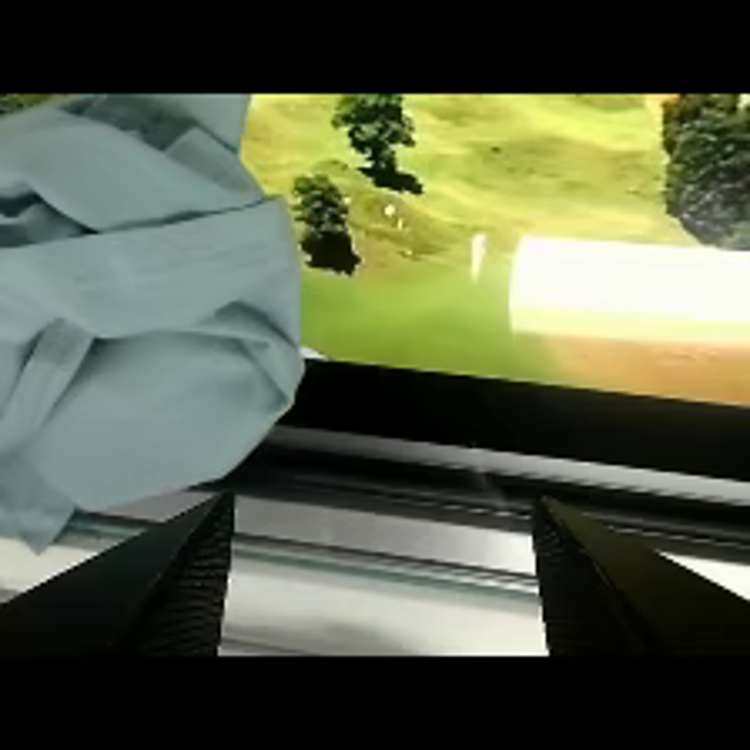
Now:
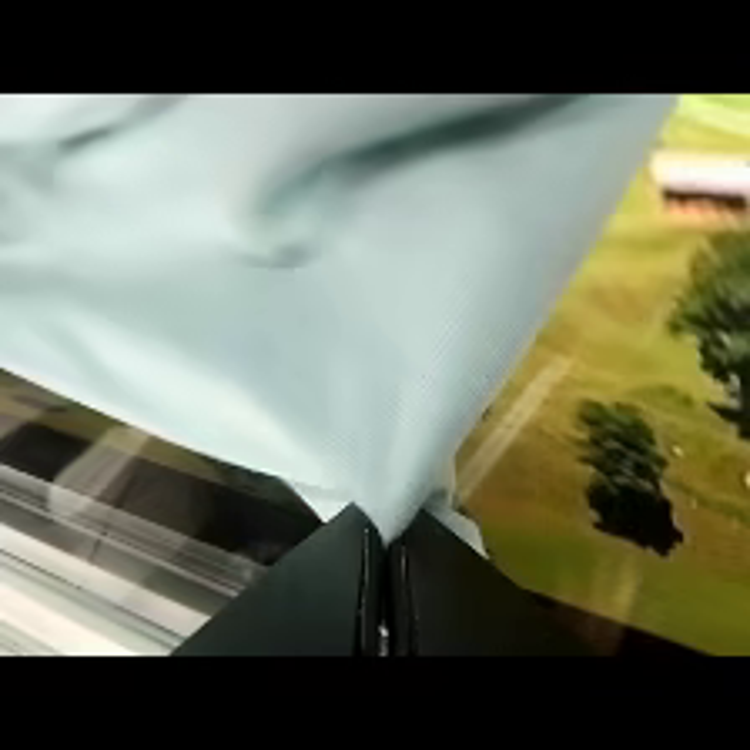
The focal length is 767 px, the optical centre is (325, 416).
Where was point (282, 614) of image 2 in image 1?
on the gripper
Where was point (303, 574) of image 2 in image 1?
on the gripper
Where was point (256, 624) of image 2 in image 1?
on the gripper
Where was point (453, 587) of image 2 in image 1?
on the gripper
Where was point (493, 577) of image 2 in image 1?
on the gripper
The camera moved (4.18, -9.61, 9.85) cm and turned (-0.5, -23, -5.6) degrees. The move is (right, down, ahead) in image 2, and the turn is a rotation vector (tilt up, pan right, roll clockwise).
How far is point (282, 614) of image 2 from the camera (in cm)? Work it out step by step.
Match in image 1: it moves with the camera, so can't triangulate
Depth by eye ~ 11.4 cm
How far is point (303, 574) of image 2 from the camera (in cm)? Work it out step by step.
Match in image 1: it moves with the camera, so can't triangulate
Depth by eye ~ 12.6 cm
